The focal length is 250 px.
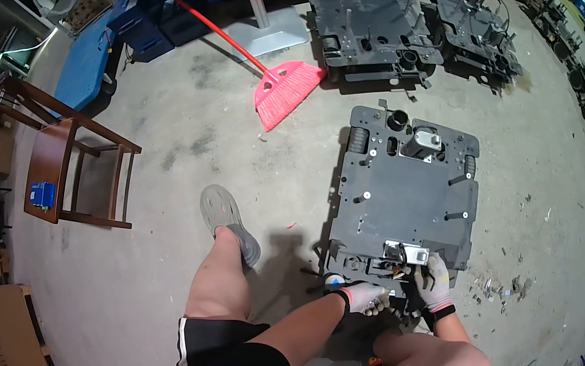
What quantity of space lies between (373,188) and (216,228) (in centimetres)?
47.4

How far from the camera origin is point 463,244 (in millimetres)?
553

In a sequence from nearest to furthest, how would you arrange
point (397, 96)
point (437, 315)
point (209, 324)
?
point (209, 324), point (437, 315), point (397, 96)

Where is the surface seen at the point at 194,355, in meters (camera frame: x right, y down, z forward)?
(-0.146, 0.249, 0.271)

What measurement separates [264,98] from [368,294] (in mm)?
708

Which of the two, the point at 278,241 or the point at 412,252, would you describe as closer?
the point at 412,252

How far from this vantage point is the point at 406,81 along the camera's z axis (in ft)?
2.692

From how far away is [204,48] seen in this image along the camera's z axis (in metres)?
0.981

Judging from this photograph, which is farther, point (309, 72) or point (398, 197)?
point (309, 72)

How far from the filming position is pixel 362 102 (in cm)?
84.3

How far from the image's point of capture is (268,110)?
0.827 m

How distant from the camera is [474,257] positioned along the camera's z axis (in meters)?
0.681

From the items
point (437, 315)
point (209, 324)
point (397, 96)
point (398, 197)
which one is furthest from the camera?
point (397, 96)

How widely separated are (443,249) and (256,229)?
590mm

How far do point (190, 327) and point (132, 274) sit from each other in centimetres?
74.3

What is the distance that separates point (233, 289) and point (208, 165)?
1.821 ft

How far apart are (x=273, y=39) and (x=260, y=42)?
59 mm

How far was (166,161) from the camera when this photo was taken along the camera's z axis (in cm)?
89.4

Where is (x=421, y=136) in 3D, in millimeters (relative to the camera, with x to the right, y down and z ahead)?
(306, -114, 518)

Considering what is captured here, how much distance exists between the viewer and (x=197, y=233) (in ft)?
2.702

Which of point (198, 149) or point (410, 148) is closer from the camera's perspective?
point (410, 148)

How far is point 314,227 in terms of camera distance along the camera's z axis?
779 millimetres

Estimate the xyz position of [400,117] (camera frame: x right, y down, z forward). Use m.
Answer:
(0.311, -0.191, 0.641)
